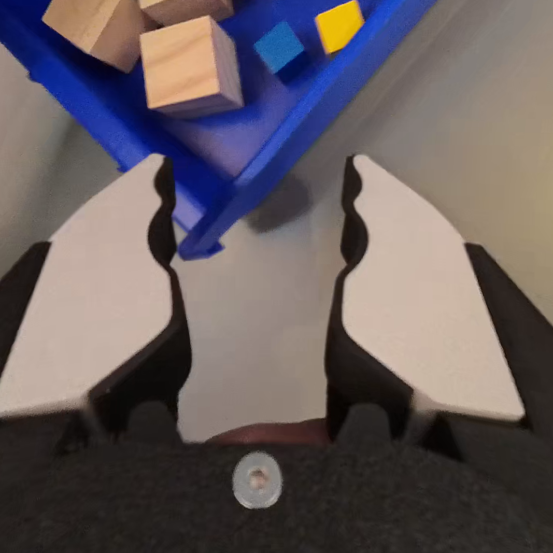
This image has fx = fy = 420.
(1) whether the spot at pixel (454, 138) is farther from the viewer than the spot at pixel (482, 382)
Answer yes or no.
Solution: Yes.
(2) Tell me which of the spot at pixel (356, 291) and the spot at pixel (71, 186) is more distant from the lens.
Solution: The spot at pixel (71, 186).
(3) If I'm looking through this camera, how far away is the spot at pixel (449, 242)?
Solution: 92 mm.
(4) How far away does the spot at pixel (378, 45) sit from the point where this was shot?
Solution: 138 mm.
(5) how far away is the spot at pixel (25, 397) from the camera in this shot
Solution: 65 mm.
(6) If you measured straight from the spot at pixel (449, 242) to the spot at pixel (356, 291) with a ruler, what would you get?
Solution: 27 mm.
